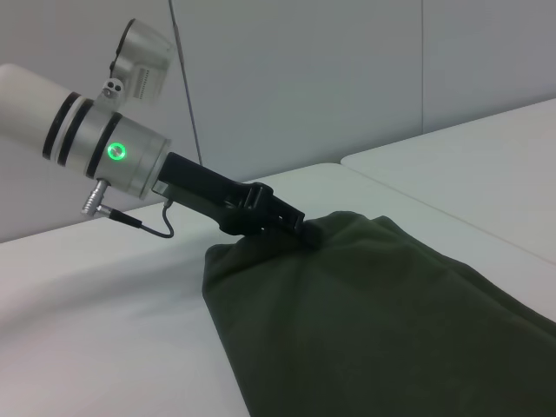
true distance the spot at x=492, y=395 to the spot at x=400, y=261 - 7.1 inches
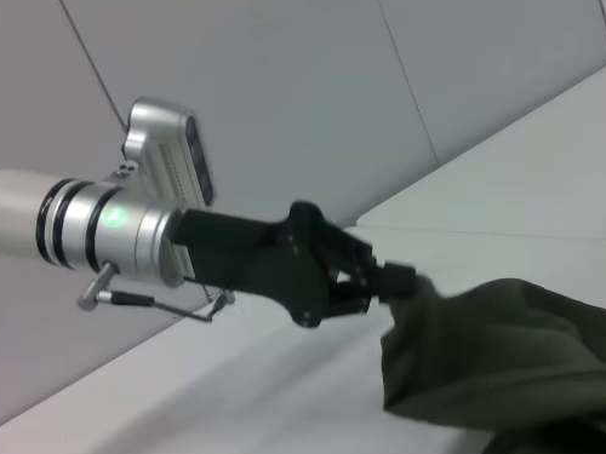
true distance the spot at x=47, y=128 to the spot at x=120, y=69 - 4.1 inches
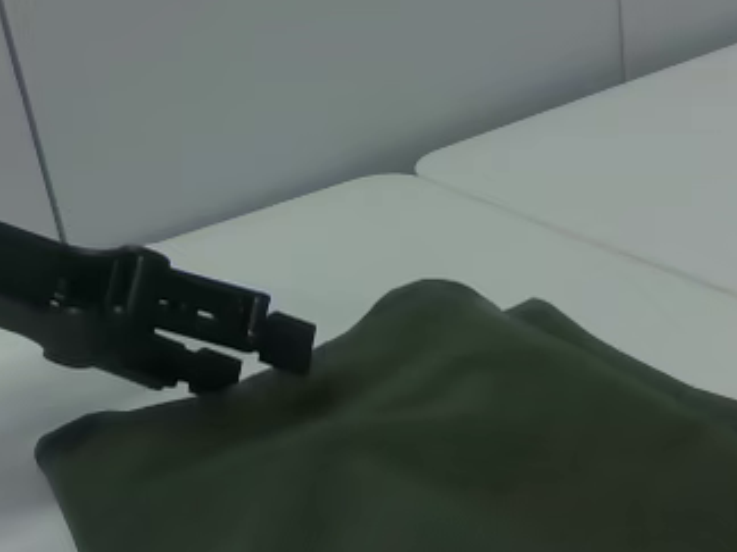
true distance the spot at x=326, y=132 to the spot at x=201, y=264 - 5.3 inches
